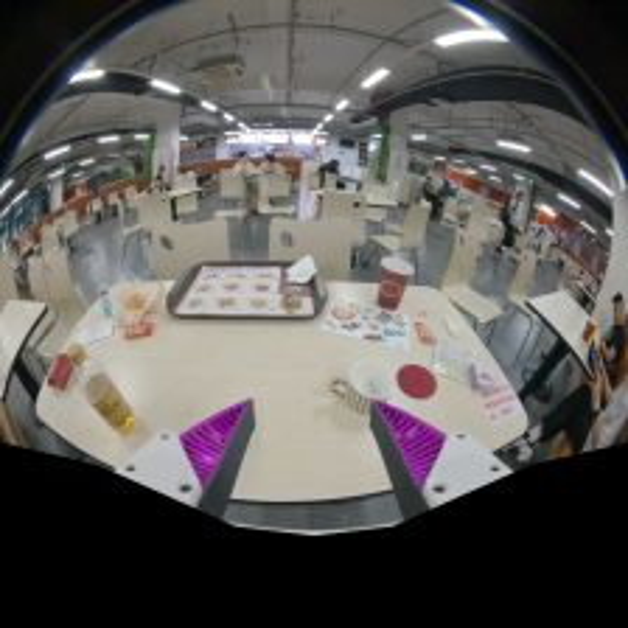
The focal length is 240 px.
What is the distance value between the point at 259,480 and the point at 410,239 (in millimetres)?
2042

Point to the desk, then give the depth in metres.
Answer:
(267, 379), 0.439 metres

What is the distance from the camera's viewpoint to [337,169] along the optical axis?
4.571 metres

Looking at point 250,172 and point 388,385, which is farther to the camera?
point 250,172

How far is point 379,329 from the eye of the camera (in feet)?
1.941

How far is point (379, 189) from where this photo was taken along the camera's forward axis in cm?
292.1

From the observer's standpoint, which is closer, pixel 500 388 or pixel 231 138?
pixel 500 388

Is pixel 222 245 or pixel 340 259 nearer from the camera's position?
pixel 222 245

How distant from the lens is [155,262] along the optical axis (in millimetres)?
859

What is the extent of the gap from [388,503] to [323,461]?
864mm

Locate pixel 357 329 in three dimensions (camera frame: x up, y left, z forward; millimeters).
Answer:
(-40, -101, 584)

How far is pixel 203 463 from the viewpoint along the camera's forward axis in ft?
0.251

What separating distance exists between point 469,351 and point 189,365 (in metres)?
0.661

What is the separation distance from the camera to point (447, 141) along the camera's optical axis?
533.8cm

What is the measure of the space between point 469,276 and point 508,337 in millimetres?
1054

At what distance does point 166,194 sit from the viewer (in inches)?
77.92

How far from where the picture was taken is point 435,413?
394 mm

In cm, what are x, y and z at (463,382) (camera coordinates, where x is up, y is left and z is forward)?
(-15.6, -33.0, 45.6)
